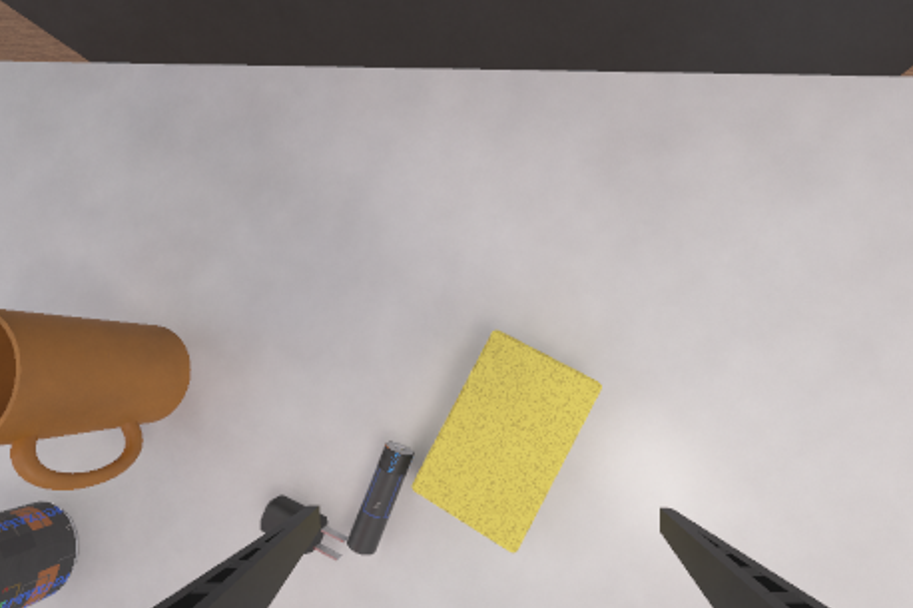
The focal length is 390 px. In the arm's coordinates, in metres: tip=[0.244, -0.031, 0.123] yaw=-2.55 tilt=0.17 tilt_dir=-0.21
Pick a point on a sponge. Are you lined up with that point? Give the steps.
Sponge: at (507, 439)
Going straight down, the gripper lands at: (508, 446)
Gap right in the image ~ -0.001 m
Gap up in the image ~ 0.004 m
Image right, in the arm's axes = (cos(yaw), sin(yaw)) = (cos(-2.55), sin(-2.55)) = (-0.830, -0.558)
Image up, in the arm's axes = (-sin(yaw), cos(yaw)) = (0.558, -0.830)
Move = gap right * image right + gap up * image up = -0.001 * (-0.830, -0.558) + 0.004 * (0.558, -0.830) = (0.003, -0.003) m
Target = tip + move = (0.244, -0.031) + (0.003, -0.003) = (0.247, -0.034) m
Length of the move = sqrt(0.003**2 + (-0.003)**2) = 0.004 m
Lined up (within 0.02 m)? 0.004 < 0.02, so yes
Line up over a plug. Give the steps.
Plug: at (290, 507)
Going straight down, the gripper lands at: (508, 446)
Gap right in the image ~ -0.154 m
Gap up in the image ~ -0.047 m
Image right, in the arm's axes = (cos(yaw), sin(yaw)) = (cos(-2.55), sin(-2.55)) = (-0.830, -0.558)
Image up, in the arm's axes = (-sin(yaw), cos(yaw)) = (0.558, -0.830)
Move = gap right * image right + gap up * image up = -0.154 * (-0.830, -0.558) + (-0.047) * (0.558, -0.830) = (0.102, 0.125) m
Target = tip + move = (0.244, -0.031) + (0.102, 0.125) = (0.346, 0.094) m
Length of the move = sqrt(0.102**2 + 0.125**2) = 0.161 m
Lined up before the move (within 0.02 m)? 0.161 >= 0.02, so no
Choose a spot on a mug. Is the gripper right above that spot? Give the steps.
Mug: at (62, 385)
Going straight down, the gripper lands at: (508, 446)
Gap right in the image ~ -0.254 m
Gap up in the image ~ 0.041 m
Image right, in the arm's axes = (cos(yaw), sin(yaw)) = (cos(-2.55), sin(-2.55)) = (-0.830, -0.558)
Image up, in the arm's axes = (-sin(yaw), cos(yaw)) = (0.558, -0.830)
Move = gap right * image right + gap up * image up = -0.254 * (-0.830, -0.558) + 0.041 * (0.558, -0.830) = (0.234, 0.108) m
Target = tip + move = (0.244, -0.031) + (0.234, 0.108) = (0.478, 0.077) m
Length of the move = sqrt(0.234**2 + 0.108**2) = 0.258 m
Lined up (within 0.02 m)? 0.258 >= 0.02, so no
